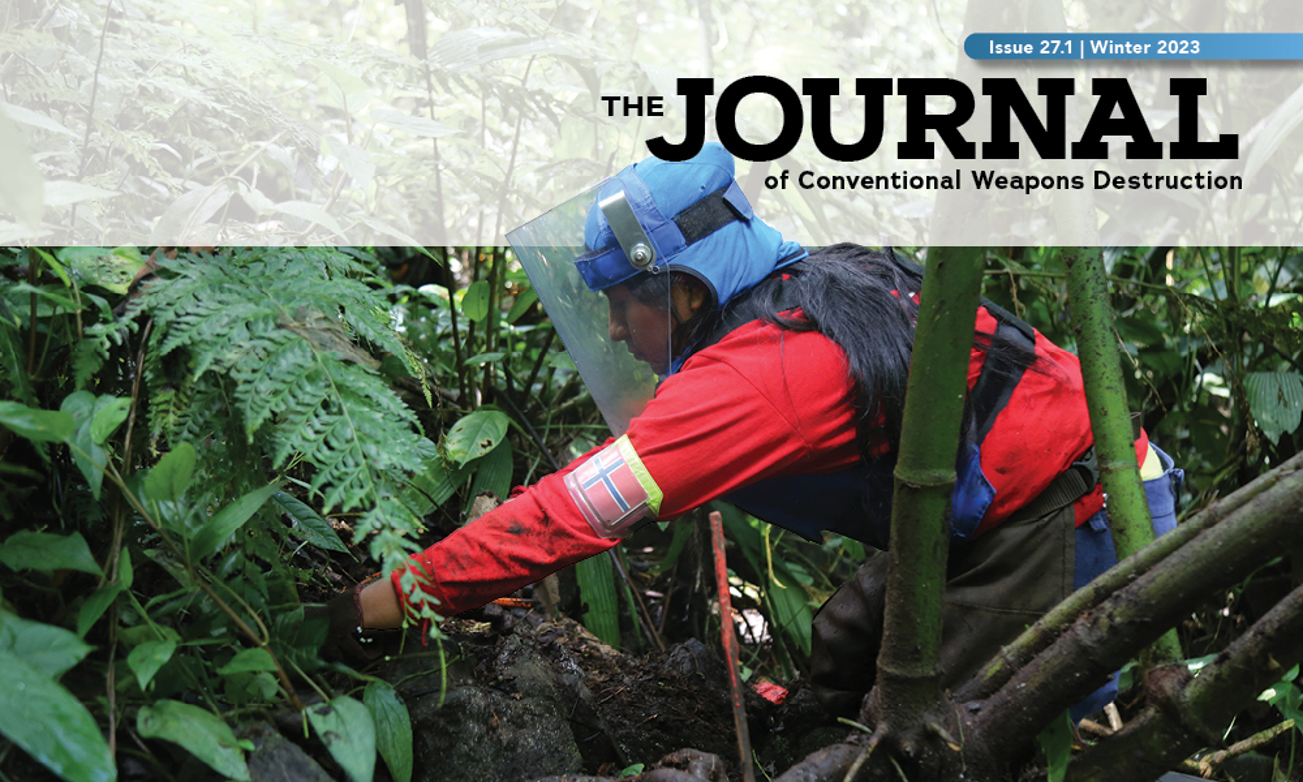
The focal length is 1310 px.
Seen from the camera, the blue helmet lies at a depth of 1.7 meters.
